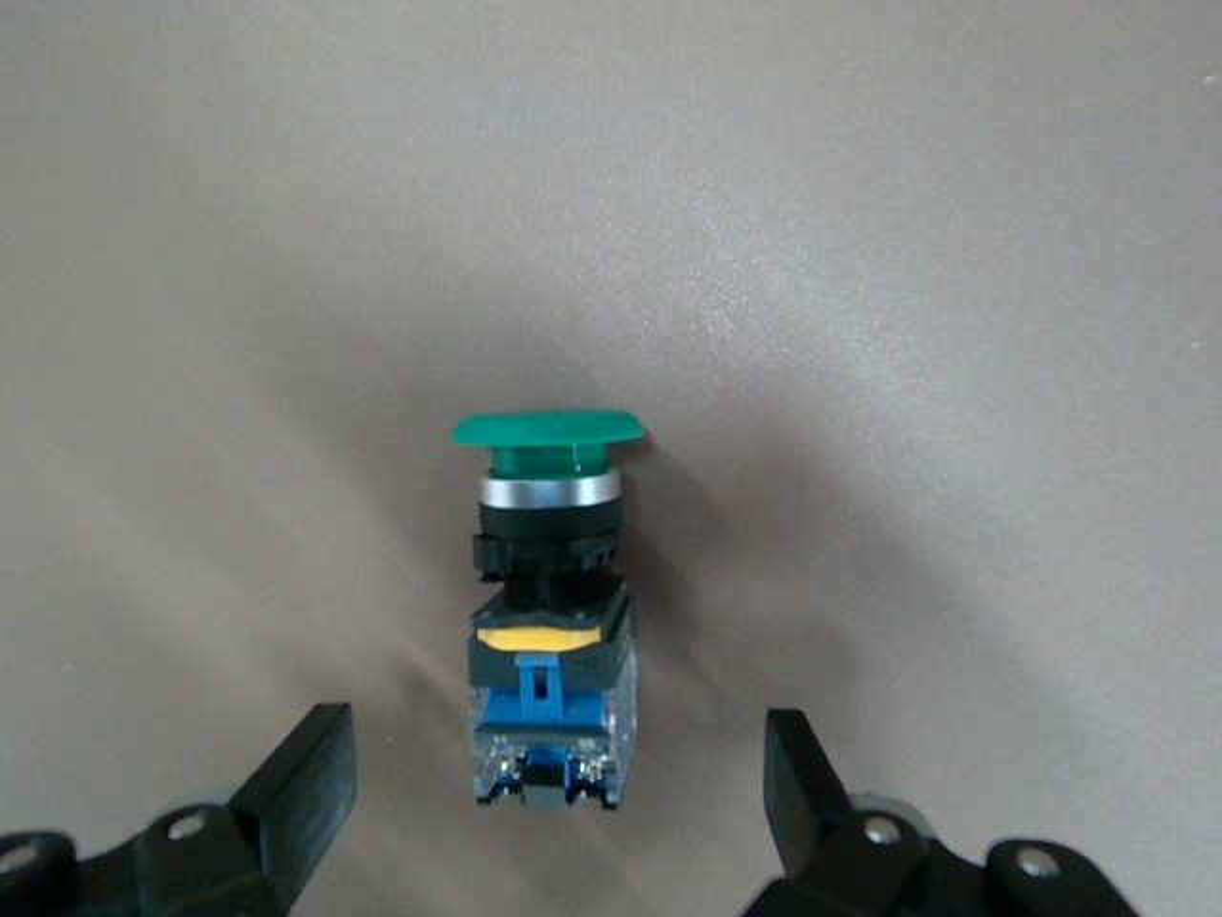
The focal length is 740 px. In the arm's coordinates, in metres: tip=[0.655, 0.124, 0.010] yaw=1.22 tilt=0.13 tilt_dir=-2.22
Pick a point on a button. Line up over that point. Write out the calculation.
Button: pixel (550, 631)
Spot straight below the gripper: (567, 730)
Gap right in the picture ≈ 0.002 m
Gap up in the picture ≈ 0.030 m
Picture right, in the arm's axes = (cos(yaw), sin(yaw)) = (cos(1.22), sin(1.22)) = (0.344, 0.939)
Picture up, in the arm's axes = (-sin(yaw), cos(yaw)) = (-0.939, 0.344)
Move = gap right · picture right + gap up · picture up = 0.002 · (0.344, 0.939) + 0.030 · (-0.939, 0.344) = (-0.027, 0.012) m
New position = tip + move = (0.655, 0.124) + (-0.027, 0.012) = (0.628, 0.136) m
Distance to move = √((-0.027)² + 0.012²) = 0.030 m
Lined up before moving (within 0.02 m)? 0.030 ≥ 0.02, so no
